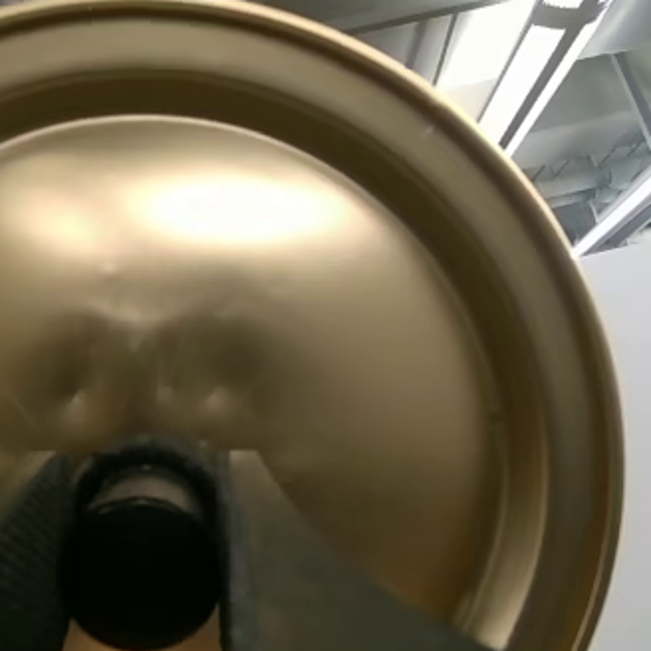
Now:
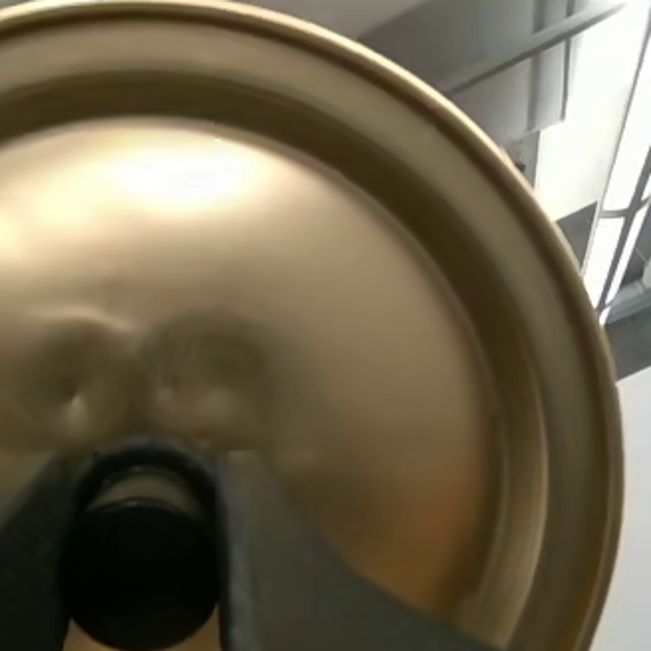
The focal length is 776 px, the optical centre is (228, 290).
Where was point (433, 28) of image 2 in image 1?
out of view
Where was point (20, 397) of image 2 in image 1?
moved
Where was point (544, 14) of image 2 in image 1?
out of view
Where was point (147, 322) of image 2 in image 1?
moved
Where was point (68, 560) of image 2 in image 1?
on the gripper
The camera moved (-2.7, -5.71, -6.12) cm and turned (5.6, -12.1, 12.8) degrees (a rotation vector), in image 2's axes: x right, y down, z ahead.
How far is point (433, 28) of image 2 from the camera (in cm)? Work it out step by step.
Match in image 1: out of view, so can't triangulate
Estimated depth: about 234.2 cm
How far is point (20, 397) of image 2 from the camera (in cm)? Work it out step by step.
Match in image 1: it moved, so can't triangulate
Estimated depth: about 15.0 cm
